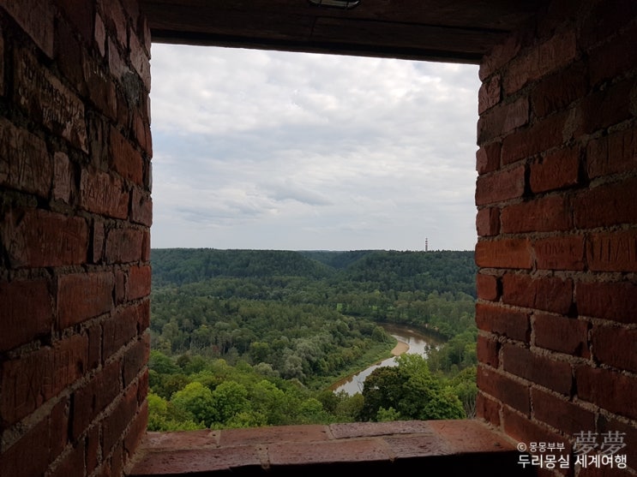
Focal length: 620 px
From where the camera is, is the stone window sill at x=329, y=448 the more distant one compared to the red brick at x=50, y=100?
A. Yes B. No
A
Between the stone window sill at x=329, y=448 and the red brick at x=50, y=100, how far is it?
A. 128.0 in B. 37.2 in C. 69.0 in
B
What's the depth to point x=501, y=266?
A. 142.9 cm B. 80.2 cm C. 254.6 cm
A
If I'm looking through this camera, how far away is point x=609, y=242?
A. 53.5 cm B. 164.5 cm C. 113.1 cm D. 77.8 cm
C
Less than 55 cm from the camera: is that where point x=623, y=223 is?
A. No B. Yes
A
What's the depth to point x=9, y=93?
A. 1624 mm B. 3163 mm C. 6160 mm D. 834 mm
D
